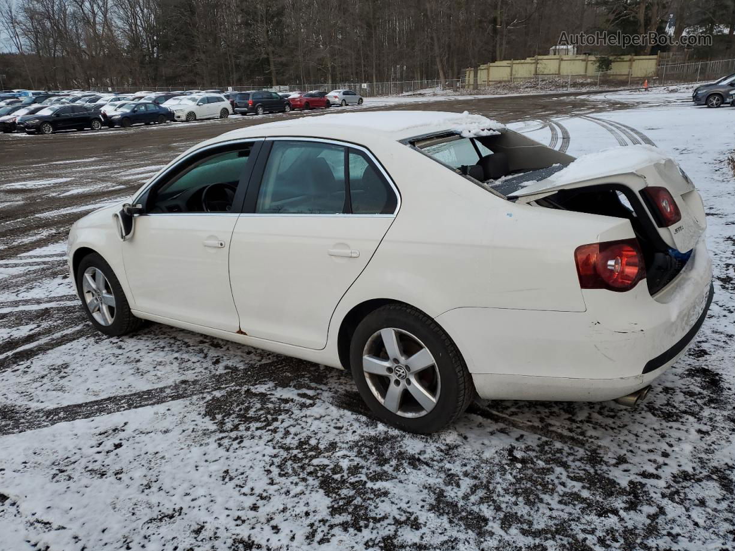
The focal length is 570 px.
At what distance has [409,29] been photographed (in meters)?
75.7

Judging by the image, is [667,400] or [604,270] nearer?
[604,270]

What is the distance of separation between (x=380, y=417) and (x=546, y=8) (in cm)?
8082

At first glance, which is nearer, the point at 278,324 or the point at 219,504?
the point at 219,504

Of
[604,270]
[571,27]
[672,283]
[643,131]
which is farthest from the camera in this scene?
[571,27]

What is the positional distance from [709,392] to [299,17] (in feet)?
250

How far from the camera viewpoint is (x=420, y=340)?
9.32 feet

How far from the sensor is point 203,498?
2672 millimetres

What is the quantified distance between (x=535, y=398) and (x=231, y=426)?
5.50ft

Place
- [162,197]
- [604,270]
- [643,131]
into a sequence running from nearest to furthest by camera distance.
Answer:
[604,270] < [162,197] < [643,131]

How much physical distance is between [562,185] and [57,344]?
156 inches

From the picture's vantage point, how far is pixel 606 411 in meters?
3.19

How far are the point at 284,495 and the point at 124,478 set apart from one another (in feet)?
2.78

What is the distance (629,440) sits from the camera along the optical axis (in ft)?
9.52

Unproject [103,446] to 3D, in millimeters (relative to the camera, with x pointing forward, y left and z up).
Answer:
(3118, 1444, -935)

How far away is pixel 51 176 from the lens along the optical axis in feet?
46.3

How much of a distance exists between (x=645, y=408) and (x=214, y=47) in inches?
3195

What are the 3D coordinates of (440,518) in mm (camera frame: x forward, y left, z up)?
(2464, -315, -1054)

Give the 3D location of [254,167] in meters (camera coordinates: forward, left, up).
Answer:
(3.60, 0.71, 0.68)

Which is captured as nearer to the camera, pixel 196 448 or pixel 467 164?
pixel 196 448

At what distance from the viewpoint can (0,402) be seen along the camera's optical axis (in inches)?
144

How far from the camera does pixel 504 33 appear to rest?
64615 millimetres

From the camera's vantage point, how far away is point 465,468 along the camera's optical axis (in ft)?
9.10
